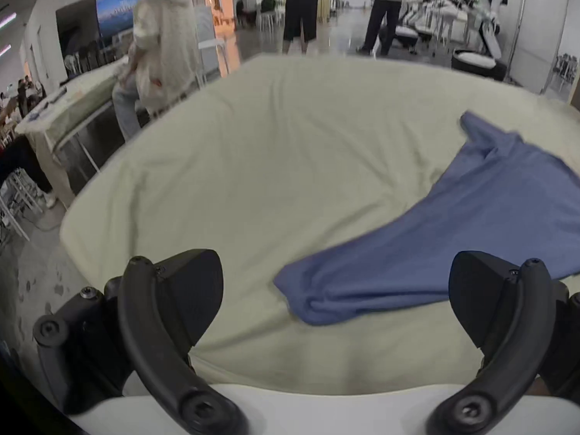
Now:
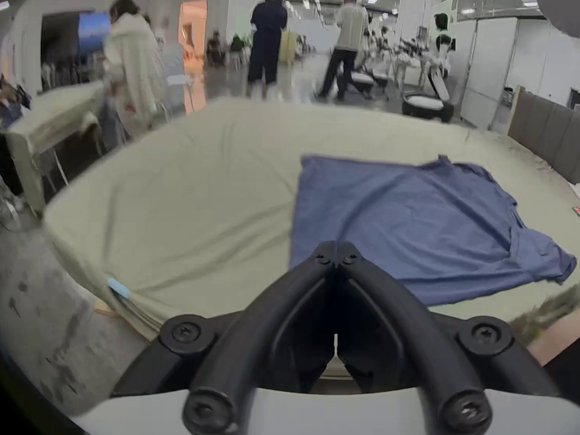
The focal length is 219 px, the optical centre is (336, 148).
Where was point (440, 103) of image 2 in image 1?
[492, 61]
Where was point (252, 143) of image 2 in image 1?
[310, 107]
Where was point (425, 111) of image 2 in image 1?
[477, 69]
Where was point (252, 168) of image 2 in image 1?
[318, 142]
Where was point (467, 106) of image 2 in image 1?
[516, 66]
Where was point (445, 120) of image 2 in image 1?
[499, 80]
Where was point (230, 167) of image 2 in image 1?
[287, 142]
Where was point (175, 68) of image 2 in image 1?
[205, 33]
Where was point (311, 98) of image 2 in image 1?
[350, 54]
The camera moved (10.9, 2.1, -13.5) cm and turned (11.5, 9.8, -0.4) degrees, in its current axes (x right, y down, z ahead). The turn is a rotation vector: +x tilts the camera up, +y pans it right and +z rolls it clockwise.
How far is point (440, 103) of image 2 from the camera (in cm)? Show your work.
In image 1: (492, 61)
Lens distortion: too large to triangulate
Depth by eye: about 271.1 cm
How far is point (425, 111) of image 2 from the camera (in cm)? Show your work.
In image 1: (477, 69)
Lens distortion: too large to triangulate
Depth by eye: about 271.2 cm
